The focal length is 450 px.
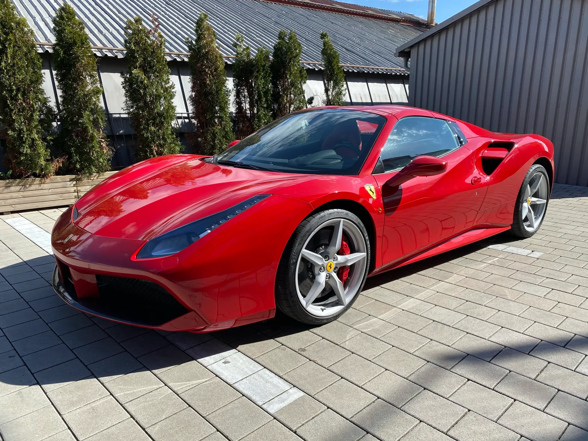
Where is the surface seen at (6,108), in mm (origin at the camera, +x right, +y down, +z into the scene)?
(-3744, -1461, 5812)

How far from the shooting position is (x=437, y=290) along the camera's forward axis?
325 cm

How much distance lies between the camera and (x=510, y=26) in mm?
8203

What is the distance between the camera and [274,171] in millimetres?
2859

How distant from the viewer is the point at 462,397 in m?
2.04

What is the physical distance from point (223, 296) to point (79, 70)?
5.51 m

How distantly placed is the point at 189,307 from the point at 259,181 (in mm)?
872

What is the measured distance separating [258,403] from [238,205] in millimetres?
973

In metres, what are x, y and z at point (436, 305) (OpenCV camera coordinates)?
(0.96, 0.57, 3.02)

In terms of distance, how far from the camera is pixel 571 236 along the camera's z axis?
4.64 meters

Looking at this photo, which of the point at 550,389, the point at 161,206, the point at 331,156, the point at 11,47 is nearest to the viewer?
the point at 550,389

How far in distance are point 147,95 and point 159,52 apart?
71 centimetres

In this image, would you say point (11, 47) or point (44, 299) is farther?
point (11, 47)

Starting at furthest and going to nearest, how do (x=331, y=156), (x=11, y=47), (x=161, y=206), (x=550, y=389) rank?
(x=11, y=47), (x=331, y=156), (x=161, y=206), (x=550, y=389)

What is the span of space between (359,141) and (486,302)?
1398 mm

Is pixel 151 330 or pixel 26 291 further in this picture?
pixel 26 291

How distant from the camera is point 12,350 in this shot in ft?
8.09

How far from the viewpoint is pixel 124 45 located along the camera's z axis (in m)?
7.05

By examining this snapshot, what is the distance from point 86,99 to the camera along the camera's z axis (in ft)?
21.0

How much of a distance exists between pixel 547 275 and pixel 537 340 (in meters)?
1.20

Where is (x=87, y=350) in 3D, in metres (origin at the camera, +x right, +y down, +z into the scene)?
(-1.13, 0.72, 2.45)

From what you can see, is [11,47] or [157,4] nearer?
[11,47]

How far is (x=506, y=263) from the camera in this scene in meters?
3.80
